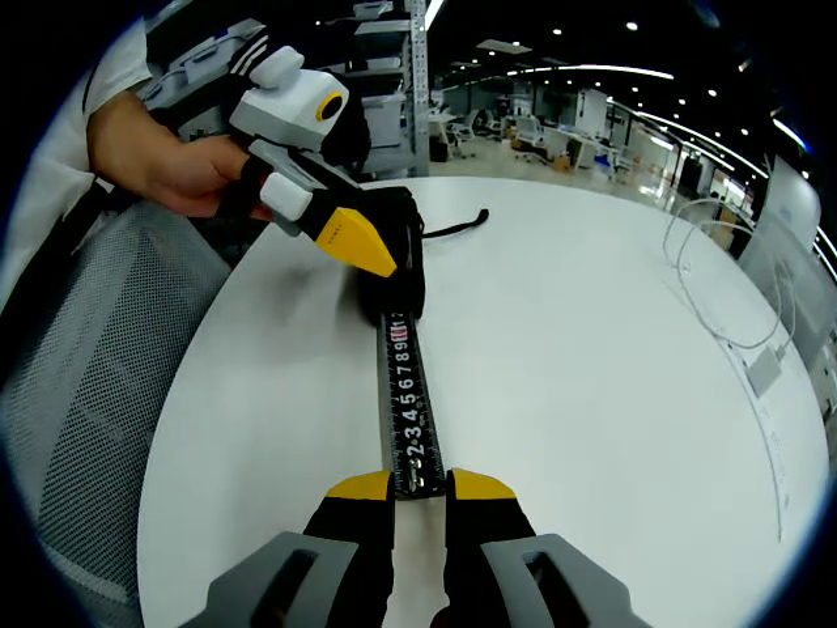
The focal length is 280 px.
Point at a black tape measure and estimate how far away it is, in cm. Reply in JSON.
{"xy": [413, 444], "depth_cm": 11.8}
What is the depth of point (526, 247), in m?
0.281
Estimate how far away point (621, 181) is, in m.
3.105
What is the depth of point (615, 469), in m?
0.124
